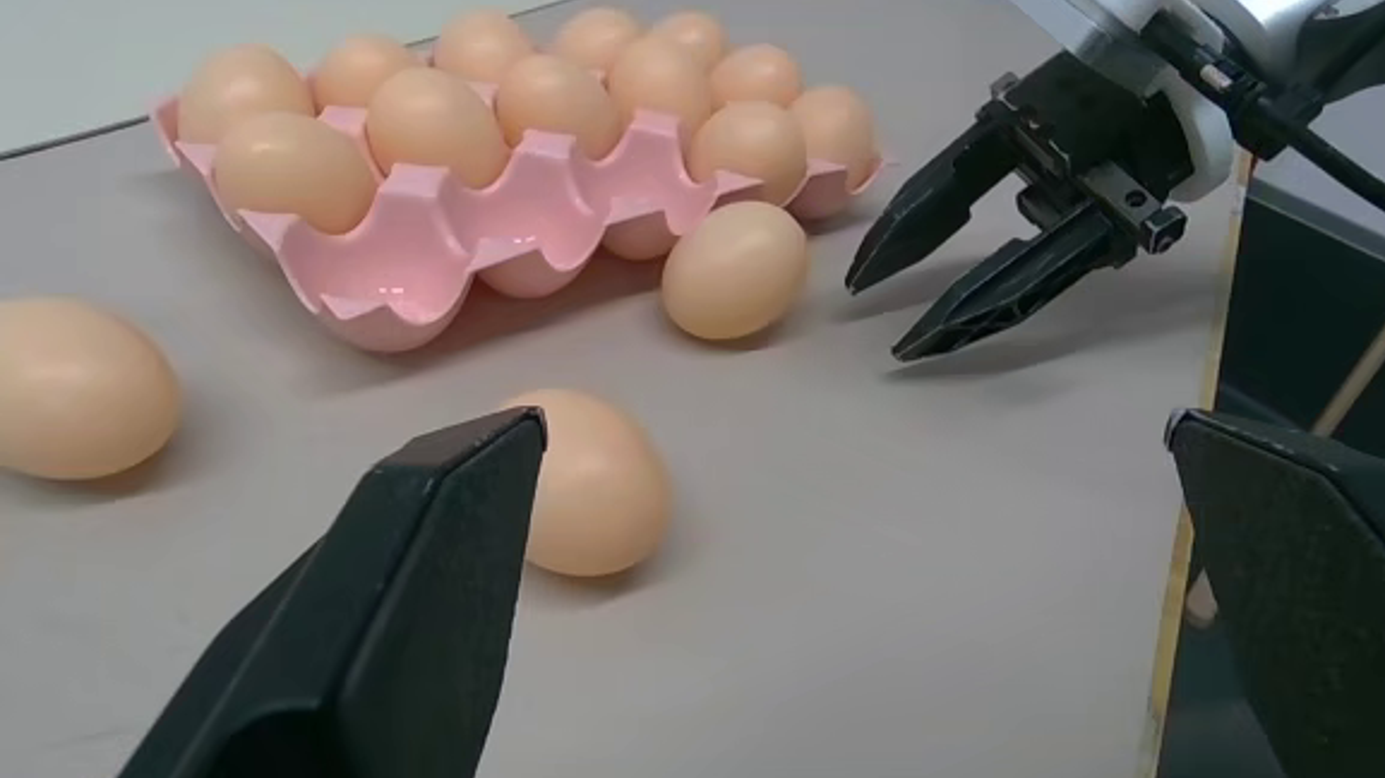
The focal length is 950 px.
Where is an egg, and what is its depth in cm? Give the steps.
Position in the image: (87, 387)
Edge pixels: (90, 306), (90, 479)
Apparent size = 479 - 306 = 173 px
True size ~ 3.9 cm
Depth = focal length * true size / apparent size = 950 * 3.9 / 173 = 21.4 cm
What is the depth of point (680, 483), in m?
0.248
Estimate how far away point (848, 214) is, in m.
0.392
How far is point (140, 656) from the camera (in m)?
0.182
